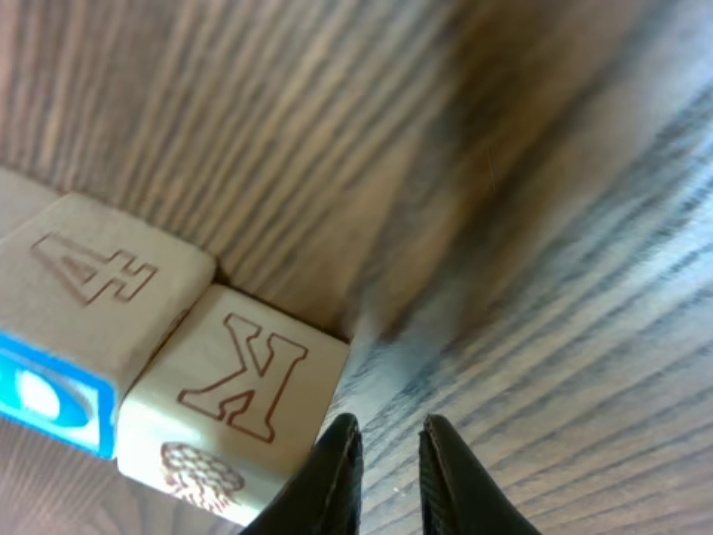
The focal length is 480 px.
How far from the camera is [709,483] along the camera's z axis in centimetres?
9.4

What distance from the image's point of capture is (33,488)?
0.219 metres

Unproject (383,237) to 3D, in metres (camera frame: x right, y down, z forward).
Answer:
(0.005, -0.005, 0.079)

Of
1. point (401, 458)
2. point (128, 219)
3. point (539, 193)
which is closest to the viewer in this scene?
point (539, 193)

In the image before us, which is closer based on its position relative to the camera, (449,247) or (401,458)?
(449,247)

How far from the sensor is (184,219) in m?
0.090

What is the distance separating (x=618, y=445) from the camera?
0.311ft

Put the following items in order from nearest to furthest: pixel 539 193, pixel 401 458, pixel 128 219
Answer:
pixel 539 193
pixel 128 219
pixel 401 458

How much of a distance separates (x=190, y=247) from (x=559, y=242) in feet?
0.214

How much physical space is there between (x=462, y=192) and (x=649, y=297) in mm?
34

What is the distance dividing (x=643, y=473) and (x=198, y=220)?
0.104 meters

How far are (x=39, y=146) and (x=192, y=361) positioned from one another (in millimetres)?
48

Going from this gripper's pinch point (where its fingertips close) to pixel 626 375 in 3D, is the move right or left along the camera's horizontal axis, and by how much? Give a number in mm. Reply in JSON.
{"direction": "right", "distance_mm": 42}

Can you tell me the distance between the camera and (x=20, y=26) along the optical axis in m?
0.075

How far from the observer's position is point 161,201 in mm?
89

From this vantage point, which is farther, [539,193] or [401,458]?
[401,458]

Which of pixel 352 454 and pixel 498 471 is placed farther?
pixel 498 471

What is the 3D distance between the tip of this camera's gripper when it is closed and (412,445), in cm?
2.3

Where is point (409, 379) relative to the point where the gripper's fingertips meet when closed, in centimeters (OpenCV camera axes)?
(0.5, -1.1, 0.6)

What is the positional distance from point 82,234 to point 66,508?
0.645ft

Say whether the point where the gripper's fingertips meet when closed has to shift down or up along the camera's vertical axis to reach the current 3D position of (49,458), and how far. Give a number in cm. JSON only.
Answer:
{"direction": "down", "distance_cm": 3.8}

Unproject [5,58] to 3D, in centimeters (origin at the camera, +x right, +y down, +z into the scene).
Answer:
(-5.5, -3.3, 7.9)

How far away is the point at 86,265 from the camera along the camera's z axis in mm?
85

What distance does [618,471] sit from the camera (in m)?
0.100

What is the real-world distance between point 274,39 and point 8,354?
6.3cm

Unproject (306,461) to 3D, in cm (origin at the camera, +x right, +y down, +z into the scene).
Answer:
(-0.7, 2.9, 7.3)

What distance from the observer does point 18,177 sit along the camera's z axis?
0.094 metres
